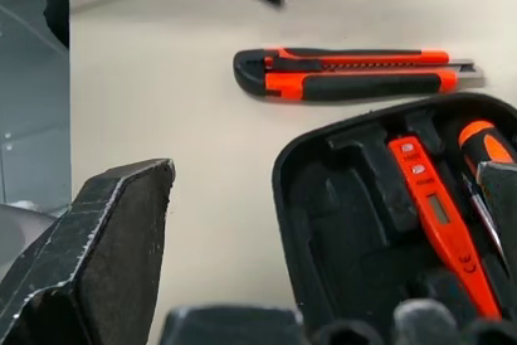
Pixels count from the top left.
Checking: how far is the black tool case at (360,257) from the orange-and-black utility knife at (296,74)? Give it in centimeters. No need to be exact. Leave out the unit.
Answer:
12
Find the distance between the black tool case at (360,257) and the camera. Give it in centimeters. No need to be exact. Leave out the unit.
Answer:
24
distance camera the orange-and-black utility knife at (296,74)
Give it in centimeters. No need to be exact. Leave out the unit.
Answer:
30
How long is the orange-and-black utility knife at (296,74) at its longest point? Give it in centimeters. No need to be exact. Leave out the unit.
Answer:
15
